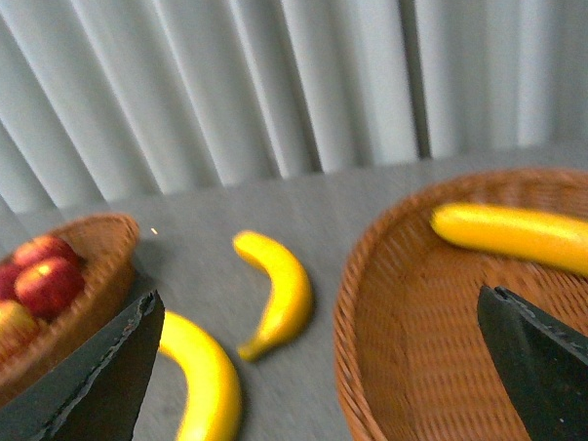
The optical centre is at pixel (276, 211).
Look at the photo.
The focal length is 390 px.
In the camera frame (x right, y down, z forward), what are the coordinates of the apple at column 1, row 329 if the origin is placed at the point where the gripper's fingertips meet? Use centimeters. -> (-29.0, 9.8, 29.4)
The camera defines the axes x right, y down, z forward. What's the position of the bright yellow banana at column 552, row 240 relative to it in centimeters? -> (22.2, 2.3, 30.9)
